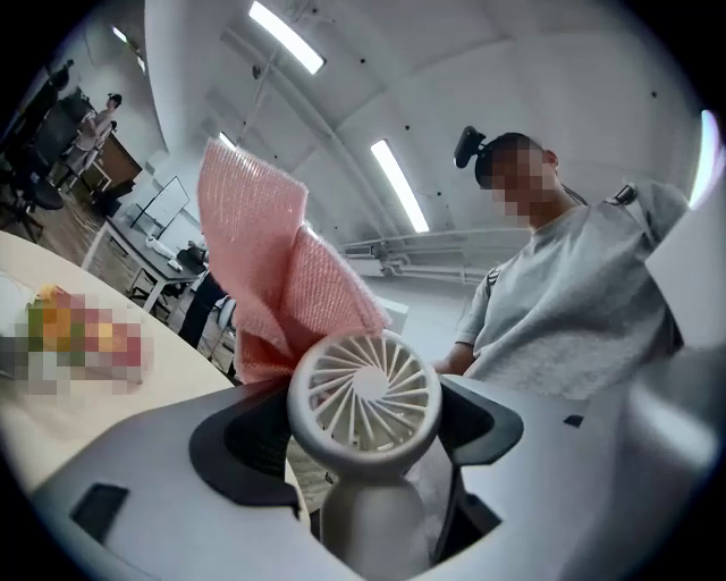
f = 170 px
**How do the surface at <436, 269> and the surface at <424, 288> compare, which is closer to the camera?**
the surface at <436, 269>

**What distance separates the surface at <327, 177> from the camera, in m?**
2.95 meters

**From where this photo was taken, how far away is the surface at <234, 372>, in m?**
1.00 meters

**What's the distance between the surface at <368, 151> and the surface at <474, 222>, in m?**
2.09 meters

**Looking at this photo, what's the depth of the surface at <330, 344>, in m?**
0.10 meters

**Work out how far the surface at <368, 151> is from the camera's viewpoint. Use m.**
2.30 meters

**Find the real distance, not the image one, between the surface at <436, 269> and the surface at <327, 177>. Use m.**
2.67 meters

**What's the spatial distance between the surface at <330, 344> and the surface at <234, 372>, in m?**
1.39 meters

